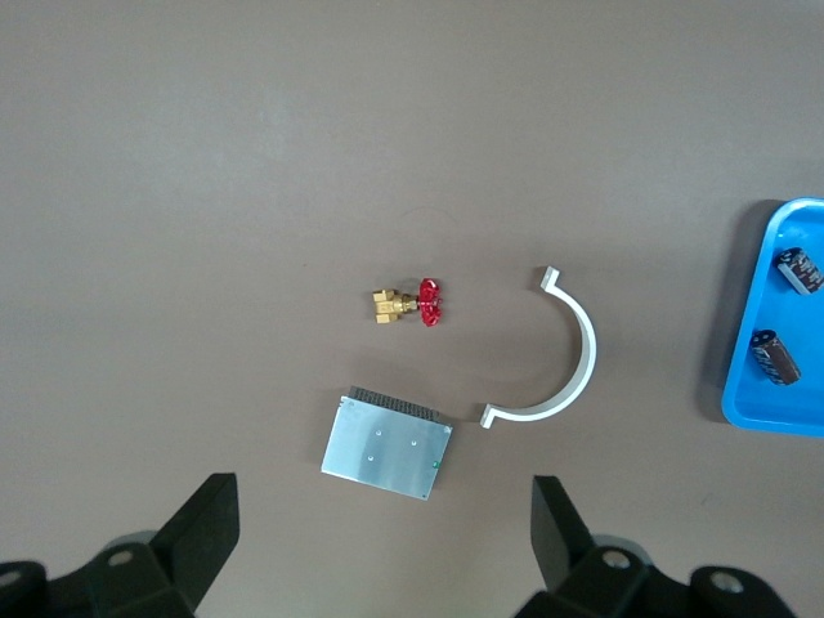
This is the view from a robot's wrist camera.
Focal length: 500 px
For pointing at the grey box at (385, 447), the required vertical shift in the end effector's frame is down.
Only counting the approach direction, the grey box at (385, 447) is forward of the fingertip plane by 15.6 in.
